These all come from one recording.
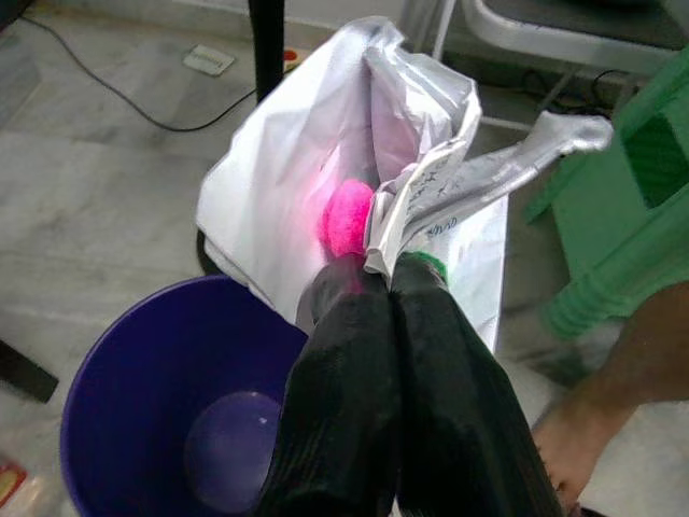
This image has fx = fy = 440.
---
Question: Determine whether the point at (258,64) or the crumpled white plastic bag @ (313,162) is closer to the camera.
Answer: The crumpled white plastic bag @ (313,162)

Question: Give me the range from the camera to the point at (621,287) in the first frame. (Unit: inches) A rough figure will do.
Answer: 28 inches

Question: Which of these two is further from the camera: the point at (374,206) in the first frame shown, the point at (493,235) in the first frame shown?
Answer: The point at (493,235) in the first frame shown

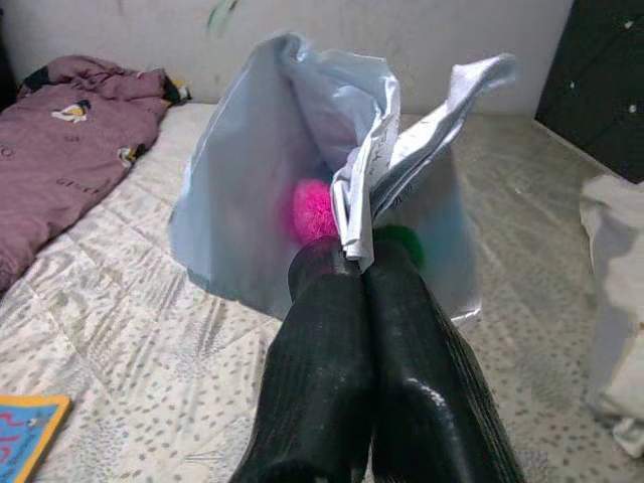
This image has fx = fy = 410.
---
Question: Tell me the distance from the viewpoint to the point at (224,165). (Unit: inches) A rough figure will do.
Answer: 5 inches

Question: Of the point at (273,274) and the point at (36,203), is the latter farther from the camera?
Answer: Yes

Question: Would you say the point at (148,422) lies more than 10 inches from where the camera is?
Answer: Yes

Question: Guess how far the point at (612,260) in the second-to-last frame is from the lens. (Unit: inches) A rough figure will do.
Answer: 28 inches

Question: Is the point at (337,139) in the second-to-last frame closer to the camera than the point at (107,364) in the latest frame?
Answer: Yes

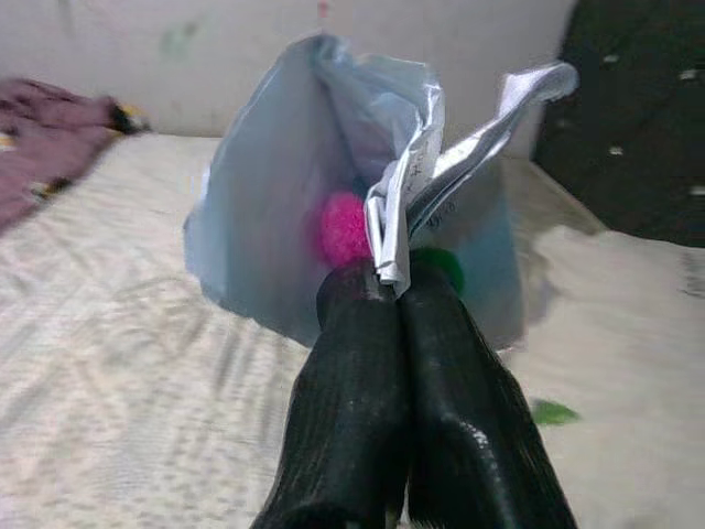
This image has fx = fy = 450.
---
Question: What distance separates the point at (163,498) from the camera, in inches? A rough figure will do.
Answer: 17 inches

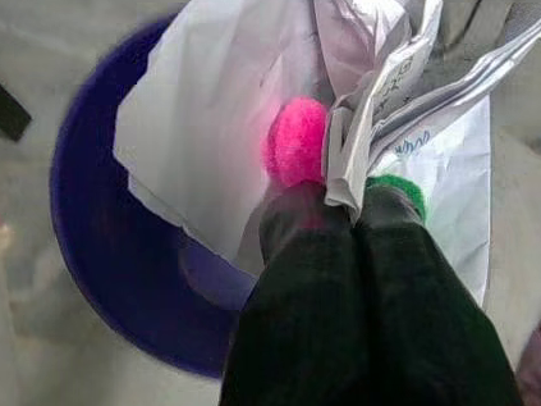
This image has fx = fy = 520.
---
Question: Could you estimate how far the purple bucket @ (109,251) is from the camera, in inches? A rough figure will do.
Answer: 14 inches

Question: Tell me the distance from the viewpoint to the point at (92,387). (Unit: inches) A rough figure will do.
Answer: 23 inches

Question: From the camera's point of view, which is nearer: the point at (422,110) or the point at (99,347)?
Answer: The point at (422,110)

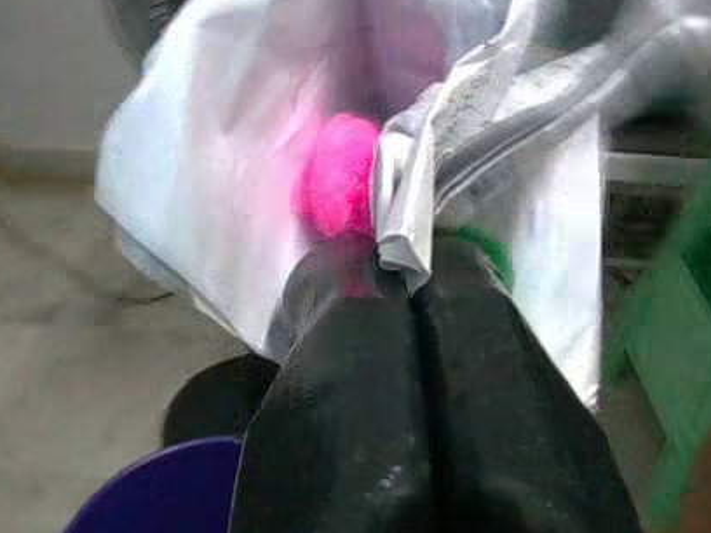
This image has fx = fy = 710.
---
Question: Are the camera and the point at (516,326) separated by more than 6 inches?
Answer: No

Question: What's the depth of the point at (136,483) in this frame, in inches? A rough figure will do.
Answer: 25 inches

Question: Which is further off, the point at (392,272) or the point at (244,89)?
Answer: The point at (244,89)

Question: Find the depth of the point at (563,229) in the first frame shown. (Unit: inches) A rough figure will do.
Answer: 33 inches

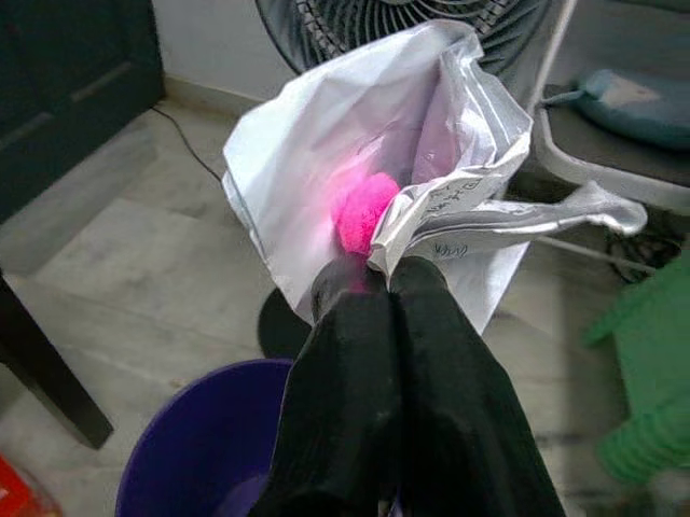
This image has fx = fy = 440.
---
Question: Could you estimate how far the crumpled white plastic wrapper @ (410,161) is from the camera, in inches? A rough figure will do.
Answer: 5 inches

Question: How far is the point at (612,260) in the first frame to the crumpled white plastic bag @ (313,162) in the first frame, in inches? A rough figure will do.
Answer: 28 inches

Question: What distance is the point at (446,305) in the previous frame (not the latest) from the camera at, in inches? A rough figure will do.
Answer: 3 inches

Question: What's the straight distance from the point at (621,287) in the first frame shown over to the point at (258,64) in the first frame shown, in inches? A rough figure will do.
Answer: 25 inches

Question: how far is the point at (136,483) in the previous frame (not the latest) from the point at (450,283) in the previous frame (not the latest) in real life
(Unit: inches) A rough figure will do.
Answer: 24 inches

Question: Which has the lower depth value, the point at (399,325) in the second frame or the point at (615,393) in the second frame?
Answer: The point at (399,325) in the second frame

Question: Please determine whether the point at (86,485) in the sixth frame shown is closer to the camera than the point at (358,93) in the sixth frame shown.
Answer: No

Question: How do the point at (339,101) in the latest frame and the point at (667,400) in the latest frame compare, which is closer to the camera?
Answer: The point at (339,101) in the latest frame

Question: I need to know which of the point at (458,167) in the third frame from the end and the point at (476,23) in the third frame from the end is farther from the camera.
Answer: The point at (476,23) in the third frame from the end

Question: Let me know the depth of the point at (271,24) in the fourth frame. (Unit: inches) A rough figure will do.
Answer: 5 inches

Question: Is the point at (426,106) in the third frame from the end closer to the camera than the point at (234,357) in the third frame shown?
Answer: Yes

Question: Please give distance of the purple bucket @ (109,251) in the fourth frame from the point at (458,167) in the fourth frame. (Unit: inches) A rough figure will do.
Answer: 11 inches

